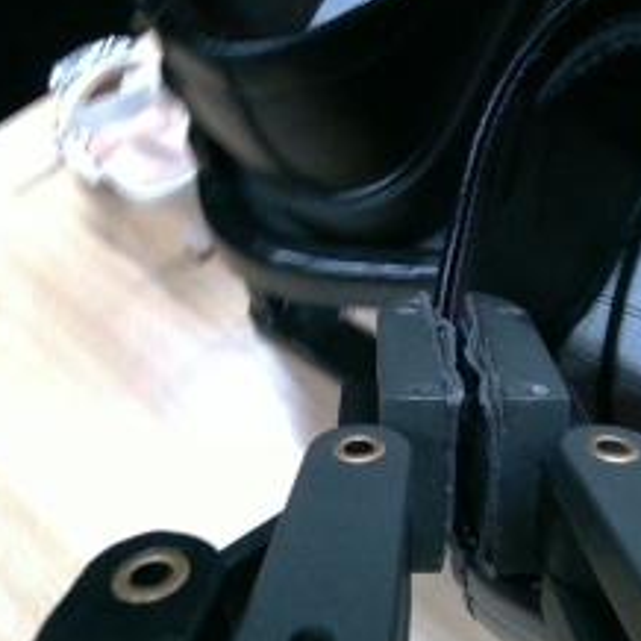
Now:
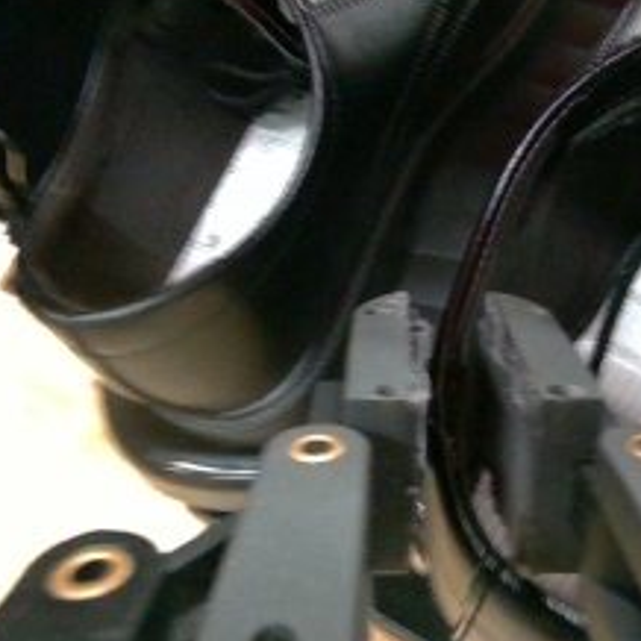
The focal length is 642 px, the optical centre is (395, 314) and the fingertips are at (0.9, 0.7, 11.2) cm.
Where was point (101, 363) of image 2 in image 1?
[242, 106]
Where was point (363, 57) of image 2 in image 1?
out of view
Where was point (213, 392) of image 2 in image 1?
[330, 166]
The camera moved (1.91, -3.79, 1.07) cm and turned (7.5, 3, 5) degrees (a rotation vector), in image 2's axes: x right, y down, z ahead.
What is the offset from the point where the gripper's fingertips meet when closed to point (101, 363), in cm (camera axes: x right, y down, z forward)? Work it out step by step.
In image 1: (242, 106)
Lens distortion: small
Without the rotation = (242, 106) rotated by (-7.5, -3, -5) degrees = (198, 208)
Shift in y = 208 - 363 = -155 px
Pixels from centre = 208 - 314 = -106 px
Depth = (focal length · move down - pixels from centre · move ahead) / shift = (642 · (-3.79) - (-106) · 1.07) / (-155) = (-2433.18 - (-113.42)) / (-155) = -2319.76 / (-155) = 15.0 cm
Right of the camera = (x - centre x) · depth / focal length = (101 - 395) · 15.0 / 642 = -6.9 cm
Down from the camera = (y - centre y) · depth / focal length = (363 - 314) · 15.0 / 642 = 1.1 cm
Offset = (right, down, depth) - fingertips = (-6.9, 1.1, 15.0) - (0.9, 0.7, 11.2) = (-7.8, 0.4, 3.8) cm
Between the fingers? no
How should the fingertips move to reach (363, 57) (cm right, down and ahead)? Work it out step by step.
In image 1: out of view, so can't triangulate
Estimated depth ≈ 15.3 cm
Right of the camera = (x - centre x) · depth / focal length = (363 - 395) · 15.3 / 642 = -0.8 cm
Down from the camera = (y - centre y) · depth / focal length = (57 - 314) · 15.3 / 642 = -6.1 cm
Offset = (right, down, depth) - fingertips = (-0.8, -6.1, 15.3) - (0.9, 0.7, 11.2) = (-1.7, -6.8, 4.1) cm
Between the fingers? no
